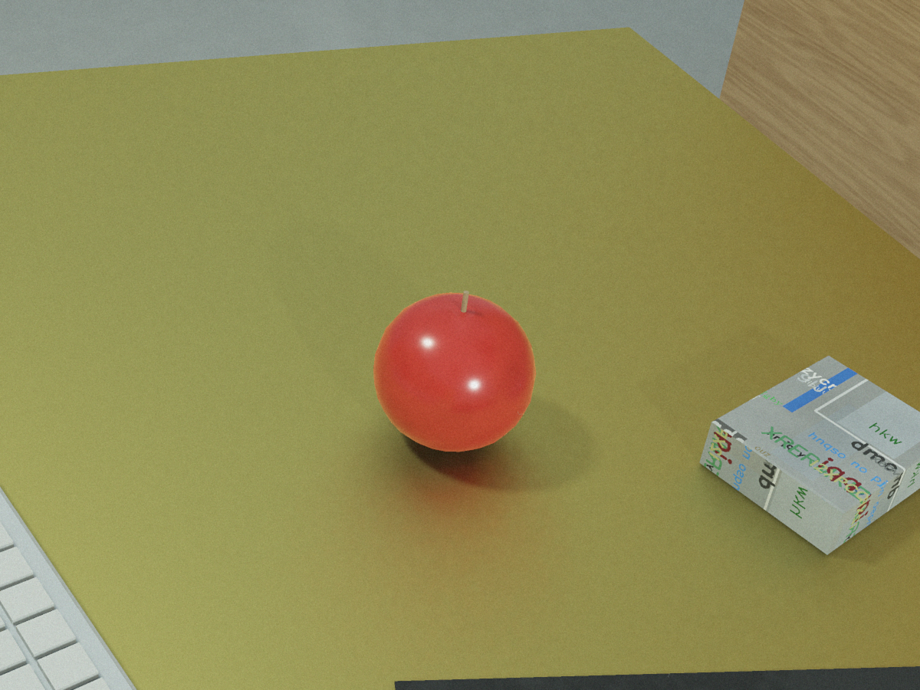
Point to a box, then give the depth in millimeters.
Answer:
(819, 452), 614 millimeters

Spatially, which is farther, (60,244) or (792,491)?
(60,244)

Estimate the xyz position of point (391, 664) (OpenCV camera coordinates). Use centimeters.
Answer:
(-2.7, 12.4, 51.9)

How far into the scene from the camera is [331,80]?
93.1cm

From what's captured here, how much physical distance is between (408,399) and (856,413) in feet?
0.725

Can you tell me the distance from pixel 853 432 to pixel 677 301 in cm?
15.4

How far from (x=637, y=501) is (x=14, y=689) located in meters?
0.283

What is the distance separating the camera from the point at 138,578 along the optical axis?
1.768ft

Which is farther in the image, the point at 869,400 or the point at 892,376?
the point at 892,376

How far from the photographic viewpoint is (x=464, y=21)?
3.167 metres

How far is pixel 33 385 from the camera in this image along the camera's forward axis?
628 millimetres

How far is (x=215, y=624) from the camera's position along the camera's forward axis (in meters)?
0.524

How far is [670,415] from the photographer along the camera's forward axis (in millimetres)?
668

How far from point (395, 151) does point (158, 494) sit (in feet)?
1.146

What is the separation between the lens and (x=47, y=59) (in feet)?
9.010

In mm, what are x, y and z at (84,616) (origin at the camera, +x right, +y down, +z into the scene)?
(-142, 102, 503)

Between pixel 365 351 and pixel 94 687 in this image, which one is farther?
pixel 365 351

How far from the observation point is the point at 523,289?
74.5cm
